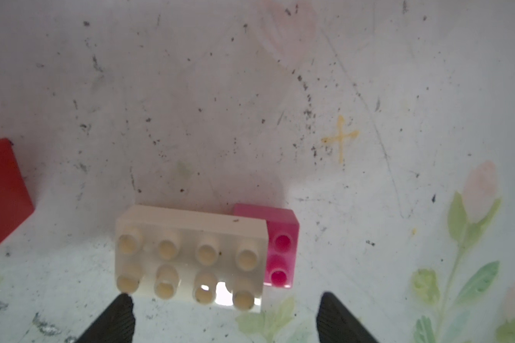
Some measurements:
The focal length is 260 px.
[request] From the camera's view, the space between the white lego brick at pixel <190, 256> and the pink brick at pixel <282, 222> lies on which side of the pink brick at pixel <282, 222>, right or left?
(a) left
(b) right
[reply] a
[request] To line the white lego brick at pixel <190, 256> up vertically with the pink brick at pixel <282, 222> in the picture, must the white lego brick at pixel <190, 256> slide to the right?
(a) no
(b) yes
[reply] b
